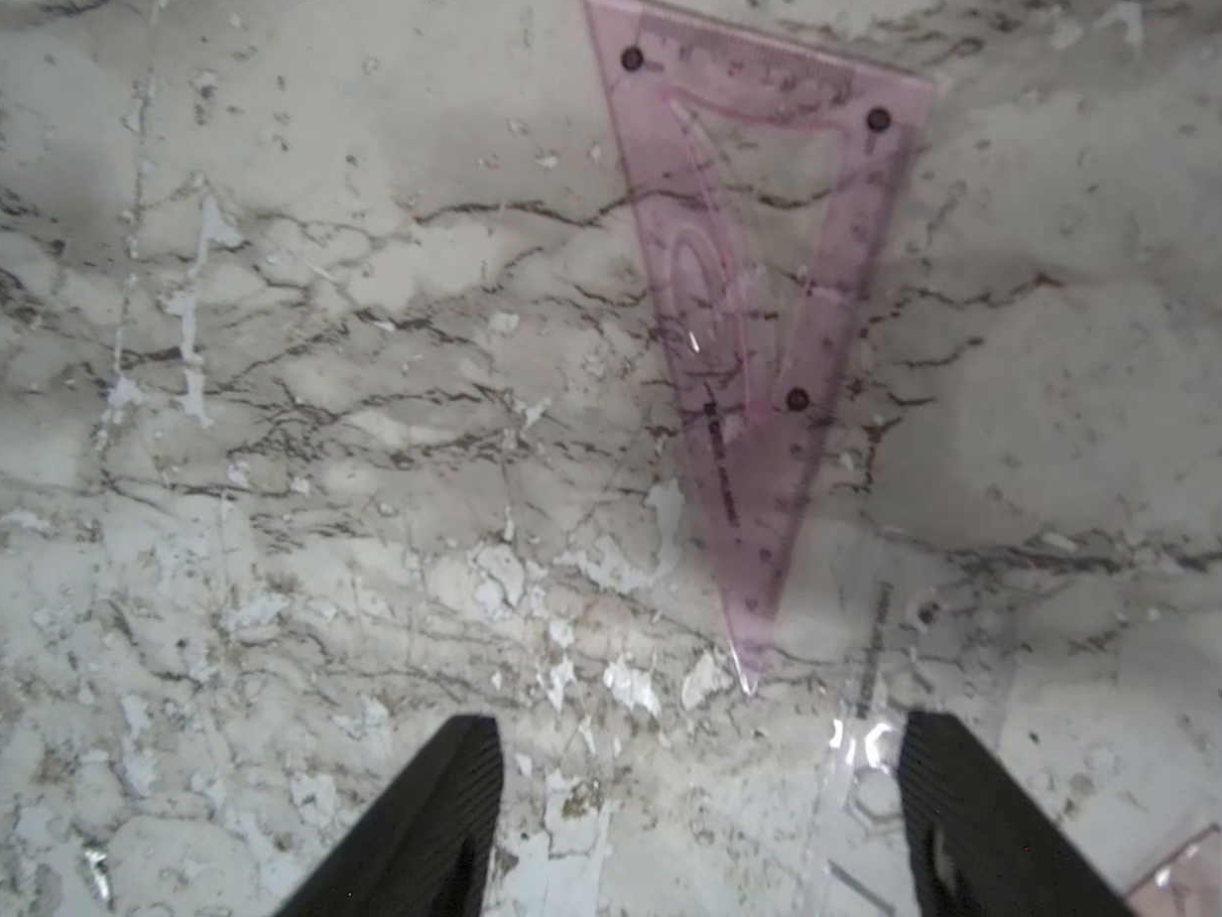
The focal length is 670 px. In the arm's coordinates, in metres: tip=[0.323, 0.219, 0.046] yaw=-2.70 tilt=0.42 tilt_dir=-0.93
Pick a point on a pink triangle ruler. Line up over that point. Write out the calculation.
Pink triangle ruler: pixel (754, 387)
Spot straight below the gripper: (704, 639)
Gap right in the picture ≈ 0.009 m
Gap up in the picture ≈ 0.048 m
Picture right, in the arm's axes = (cos(yaw), sin(yaw)) = (cos(-2.70), sin(-2.70)) = (-0.904, -0.427)
Picture up, in the arm's axes = (-sin(yaw), cos(yaw)) = (0.427, -0.904)
Move = gap right × picture right + gap up × picture up = 0.009 × (-0.904, -0.427) + 0.048 × (0.427, -0.904) = (0.012, -0.047) m
New position = tip + move = (0.323, 0.219) + (0.012, -0.047) = (0.335, 0.172) m
Length of the move = √(0.012² + (-0.047)²) = 0.049 m
Lined up to begin with (within 0.02 m)? 0.049 ≥ 0.02, so no
